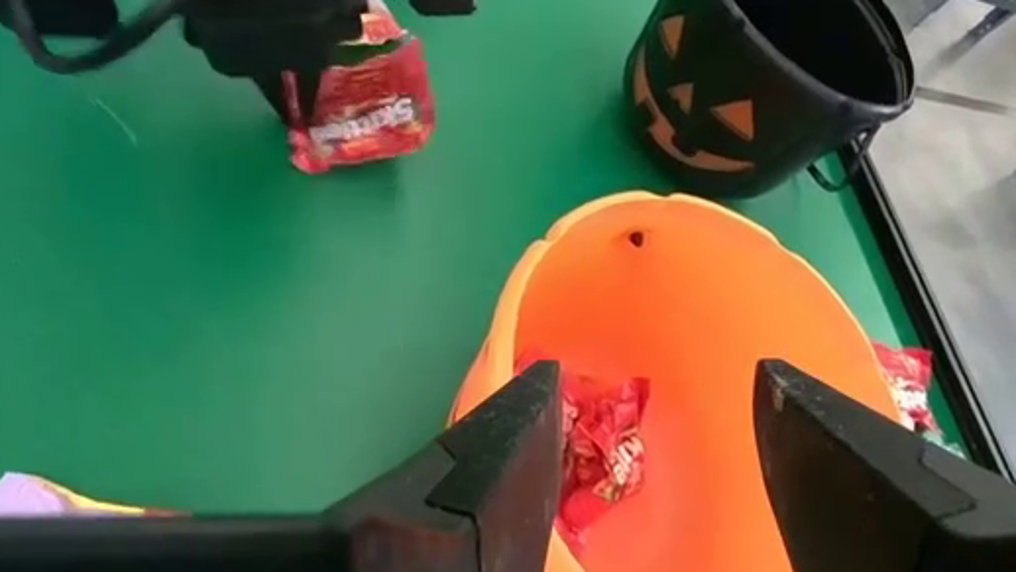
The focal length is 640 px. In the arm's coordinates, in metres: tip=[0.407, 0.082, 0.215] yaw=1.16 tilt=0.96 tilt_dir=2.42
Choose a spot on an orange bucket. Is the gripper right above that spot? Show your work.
Orange bucket: at (698, 368)
Spot straight below the gripper: (422, 557)
Offset right in the image ~ 0.117 m
Offset up in the image ~ 0.090 m
Image right, in the arm's axes = (cos(yaw), sin(yaw)) = (cos(1.16), sin(1.16)) = (0.399, 0.917)
Image up, in the arm's axes = (-sin(yaw), cos(yaw)) = (-0.917, 0.399)
Move = offset right * image right + offset up * image up = 0.117 * (0.399, 0.917) + 0.090 * (-0.917, 0.399) = (-0.036, 0.143) m
Target = tip + move = (0.407, 0.082) + (-0.036, 0.143) = (0.371, 0.225) m
Distance to move = sqrt((-0.036)**2 + 0.143**2) = 0.147 m
Lined up (within 0.02 m)? 0.147 >= 0.02, so no
